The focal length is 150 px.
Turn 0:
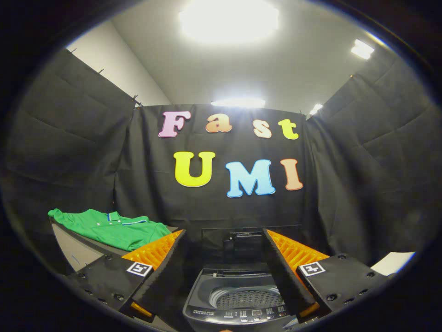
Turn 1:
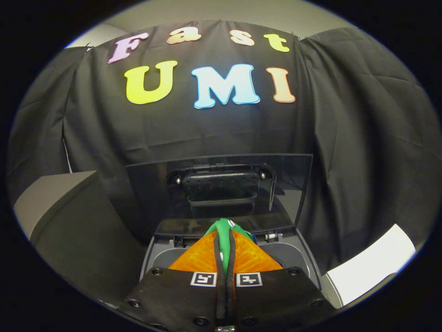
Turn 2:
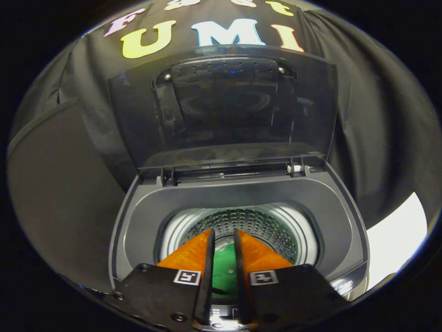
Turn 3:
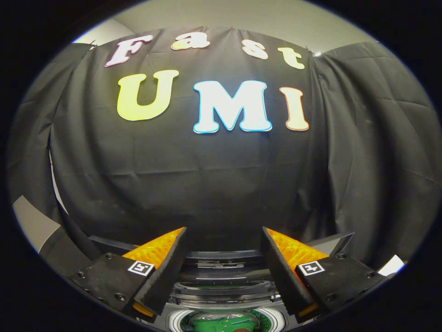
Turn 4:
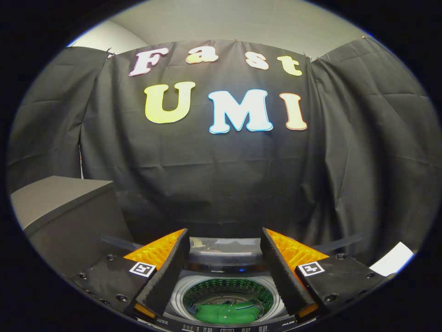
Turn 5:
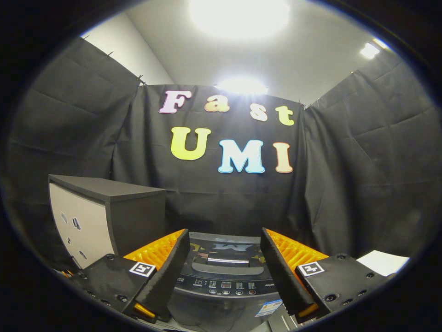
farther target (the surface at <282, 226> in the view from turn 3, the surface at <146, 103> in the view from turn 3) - the surface at <282, 226> in the view from turn 3
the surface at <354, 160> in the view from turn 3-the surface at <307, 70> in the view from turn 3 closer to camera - the surface at <354, 160> in the view from turn 3
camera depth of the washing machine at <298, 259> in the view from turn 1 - 216 millimetres
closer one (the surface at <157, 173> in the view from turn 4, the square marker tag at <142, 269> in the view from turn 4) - the square marker tag at <142, 269> in the view from turn 4
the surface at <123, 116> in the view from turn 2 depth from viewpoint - 197 millimetres
